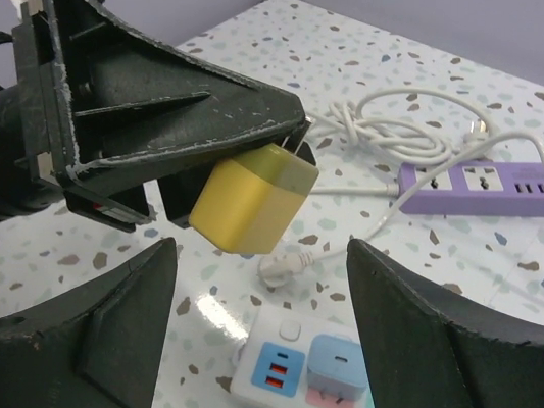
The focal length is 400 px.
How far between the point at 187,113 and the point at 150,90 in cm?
1.9

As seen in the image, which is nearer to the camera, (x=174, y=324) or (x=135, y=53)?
(x=135, y=53)

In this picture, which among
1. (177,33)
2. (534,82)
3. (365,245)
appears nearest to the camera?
(365,245)

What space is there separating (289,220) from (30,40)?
0.420 feet

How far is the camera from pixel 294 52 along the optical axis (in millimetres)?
645

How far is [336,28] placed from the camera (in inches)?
27.06

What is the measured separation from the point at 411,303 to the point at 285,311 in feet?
0.833

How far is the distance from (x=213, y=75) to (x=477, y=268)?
334mm

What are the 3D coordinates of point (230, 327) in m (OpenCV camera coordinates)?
(-0.037, 0.110, 0.356)

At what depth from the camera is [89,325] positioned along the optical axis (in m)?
0.076

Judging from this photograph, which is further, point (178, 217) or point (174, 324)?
point (174, 324)

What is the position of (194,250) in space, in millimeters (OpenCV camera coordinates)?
(-80, 48, 412)

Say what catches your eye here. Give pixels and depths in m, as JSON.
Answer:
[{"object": "purple power strip", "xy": [486, 180], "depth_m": 0.410}, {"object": "yellow plug", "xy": [254, 200], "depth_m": 0.145}, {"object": "white power strip", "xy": [290, 399], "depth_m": 0.288}]

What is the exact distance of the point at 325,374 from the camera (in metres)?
0.257

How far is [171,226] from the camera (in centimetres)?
43.2

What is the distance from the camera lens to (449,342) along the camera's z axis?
6.8 cm

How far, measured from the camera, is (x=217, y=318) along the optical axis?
0.363 meters

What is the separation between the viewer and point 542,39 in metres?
0.549
